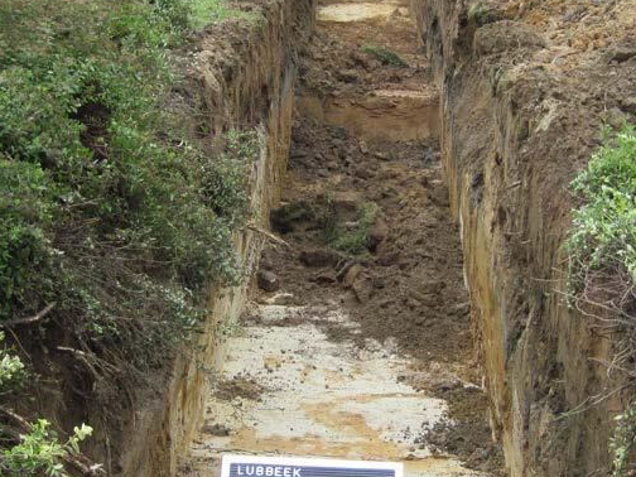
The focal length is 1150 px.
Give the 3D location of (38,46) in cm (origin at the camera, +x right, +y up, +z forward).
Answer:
(-142, 98, 599)

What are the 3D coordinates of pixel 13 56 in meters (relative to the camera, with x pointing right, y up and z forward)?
(-1.53, 0.92, 5.93)

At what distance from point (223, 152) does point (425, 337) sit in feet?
7.99

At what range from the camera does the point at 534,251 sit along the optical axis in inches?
258

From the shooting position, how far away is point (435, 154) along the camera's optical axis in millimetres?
13435

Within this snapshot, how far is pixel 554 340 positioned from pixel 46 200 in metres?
2.60

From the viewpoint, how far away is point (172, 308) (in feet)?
18.3

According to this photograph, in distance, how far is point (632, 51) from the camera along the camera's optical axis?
780 cm

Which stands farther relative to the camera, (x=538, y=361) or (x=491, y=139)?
(x=491, y=139)

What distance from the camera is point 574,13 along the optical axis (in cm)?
1009

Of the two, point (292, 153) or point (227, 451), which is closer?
point (227, 451)

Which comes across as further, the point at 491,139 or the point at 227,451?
the point at 491,139

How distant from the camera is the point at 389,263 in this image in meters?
10.6

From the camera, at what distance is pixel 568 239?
17.6 feet

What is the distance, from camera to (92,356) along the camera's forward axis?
4.82 m

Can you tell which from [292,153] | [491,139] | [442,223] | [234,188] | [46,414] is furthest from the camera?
[292,153]

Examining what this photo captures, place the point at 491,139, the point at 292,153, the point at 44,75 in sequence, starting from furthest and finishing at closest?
1. the point at 292,153
2. the point at 491,139
3. the point at 44,75

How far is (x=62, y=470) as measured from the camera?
367 centimetres

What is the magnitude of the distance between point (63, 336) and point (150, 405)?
97 cm

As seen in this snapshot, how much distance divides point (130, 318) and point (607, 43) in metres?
4.75

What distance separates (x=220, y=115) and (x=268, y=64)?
3166 millimetres

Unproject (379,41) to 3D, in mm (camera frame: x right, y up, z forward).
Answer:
(938, 3013, 17695)

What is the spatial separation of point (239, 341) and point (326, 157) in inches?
185
